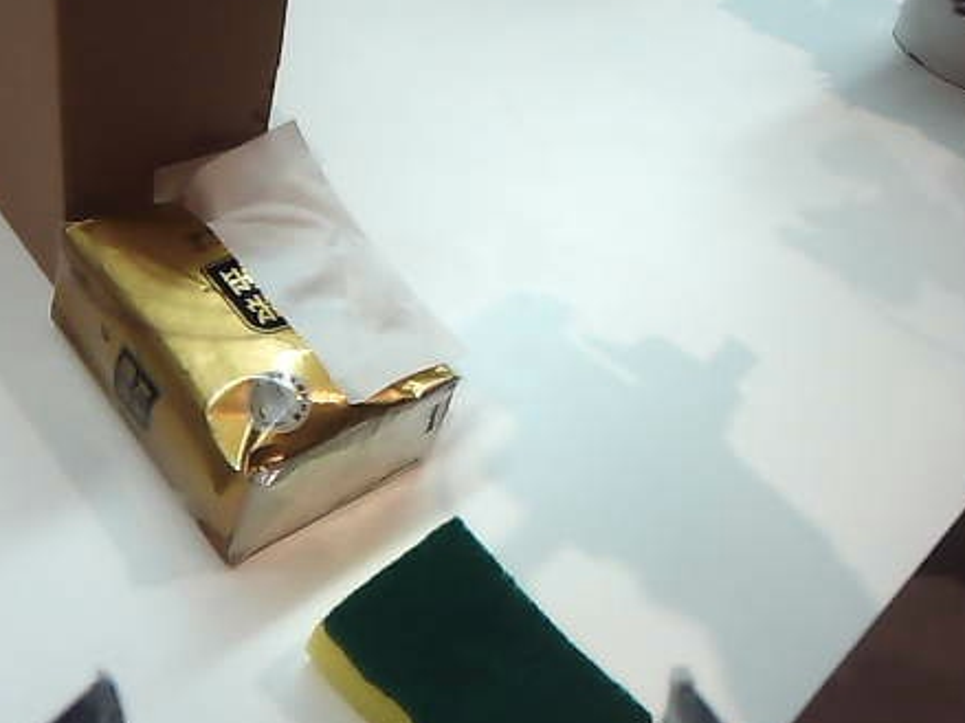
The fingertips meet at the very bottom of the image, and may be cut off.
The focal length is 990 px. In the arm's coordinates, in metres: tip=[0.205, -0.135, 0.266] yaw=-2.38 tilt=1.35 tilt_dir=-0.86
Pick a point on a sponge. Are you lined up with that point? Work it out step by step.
Sponge: at (482, 682)
Spot straight below the gripper: below the picture
Offset right in the picture ≈ 0.059 m
Offset up in the picture ≈ 0.125 m
Picture right, in the arm's axes = (cos(yaw), sin(yaw)) = (cos(-2.38), sin(-2.38)) = (-0.724, -0.690)
Picture up, in the arm's axes = (-sin(yaw), cos(yaw)) = (0.690, -0.724)
Move = offset right × picture right + offset up × picture up = 0.059 × (-0.724, -0.690) + 0.125 × (0.690, -0.724) = (0.044, -0.131) m
Target = tip + move = (0.205, -0.135) + (0.044, -0.131) = (0.249, -0.266) m
Length of the move = √(0.044² + (-0.131)²) = 0.138 m
Lined up (within 0.02 m)? 0.138 ≥ 0.02, so no
